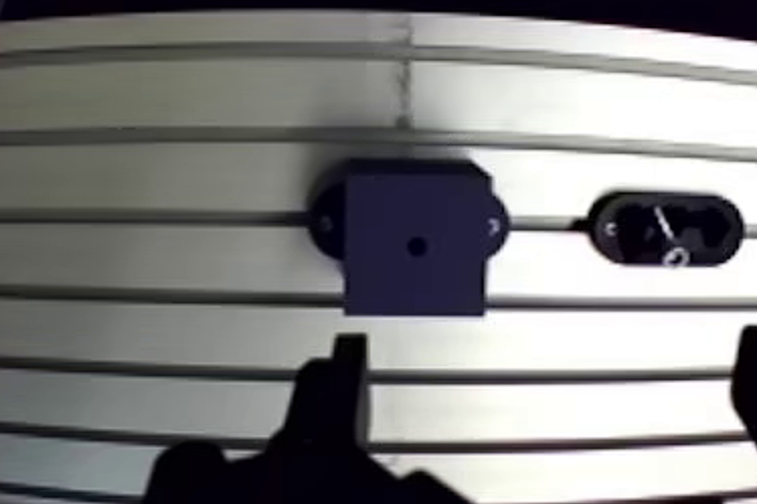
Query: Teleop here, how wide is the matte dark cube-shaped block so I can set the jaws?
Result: 74 mm
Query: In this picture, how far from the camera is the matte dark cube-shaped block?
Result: 395 mm
